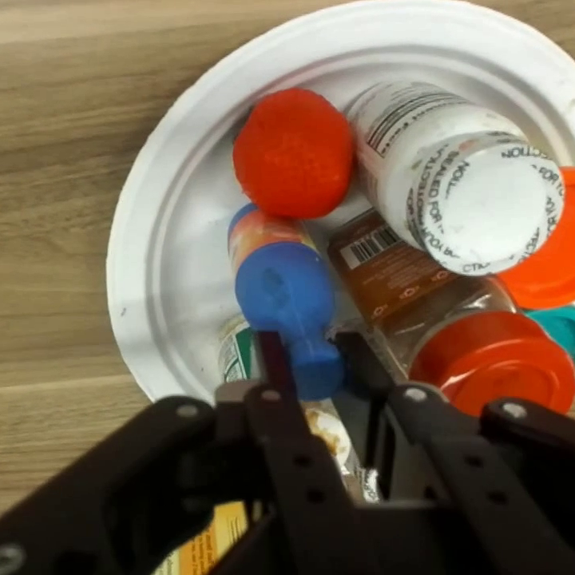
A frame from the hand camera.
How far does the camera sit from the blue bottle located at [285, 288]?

Around 0.181 m.

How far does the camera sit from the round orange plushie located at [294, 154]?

Around 0.196 m.

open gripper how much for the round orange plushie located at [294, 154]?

Approximately 0.042 m.

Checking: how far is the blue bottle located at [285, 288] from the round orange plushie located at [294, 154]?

Close to 0.048 m.

